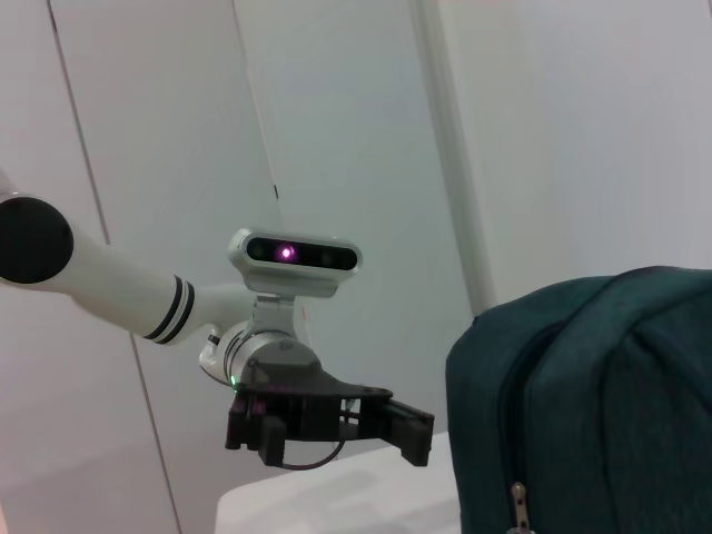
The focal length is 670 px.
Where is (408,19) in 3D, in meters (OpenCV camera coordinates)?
(0.101, -0.556, 1.511)

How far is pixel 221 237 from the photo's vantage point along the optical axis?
57.97 inches

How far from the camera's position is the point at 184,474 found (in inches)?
59.25

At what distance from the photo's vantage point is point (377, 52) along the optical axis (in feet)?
4.920

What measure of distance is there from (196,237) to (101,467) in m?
0.540

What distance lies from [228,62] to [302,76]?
0.520 feet

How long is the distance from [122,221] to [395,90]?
0.659m

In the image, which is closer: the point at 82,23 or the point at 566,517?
the point at 566,517

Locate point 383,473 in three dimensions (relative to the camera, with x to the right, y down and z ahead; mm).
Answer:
(20, 205, 676)

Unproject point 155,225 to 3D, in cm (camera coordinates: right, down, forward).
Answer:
(-44.7, -9.3, 145.2)

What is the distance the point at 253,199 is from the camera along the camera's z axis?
1.477 metres

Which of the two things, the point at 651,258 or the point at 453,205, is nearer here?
the point at 651,258

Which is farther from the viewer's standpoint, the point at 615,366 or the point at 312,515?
the point at 312,515

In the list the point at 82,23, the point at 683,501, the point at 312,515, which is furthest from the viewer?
the point at 82,23

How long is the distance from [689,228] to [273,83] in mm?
964

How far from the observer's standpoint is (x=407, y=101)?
1.515 metres

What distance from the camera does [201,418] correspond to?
1503 mm

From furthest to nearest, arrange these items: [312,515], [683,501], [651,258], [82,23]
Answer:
[82,23] → [651,258] → [312,515] → [683,501]

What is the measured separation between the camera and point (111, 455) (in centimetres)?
147.8

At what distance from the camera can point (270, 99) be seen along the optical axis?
4.828 feet

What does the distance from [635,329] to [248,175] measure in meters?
1.215

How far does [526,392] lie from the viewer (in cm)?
35.6

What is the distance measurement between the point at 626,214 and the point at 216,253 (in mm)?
884
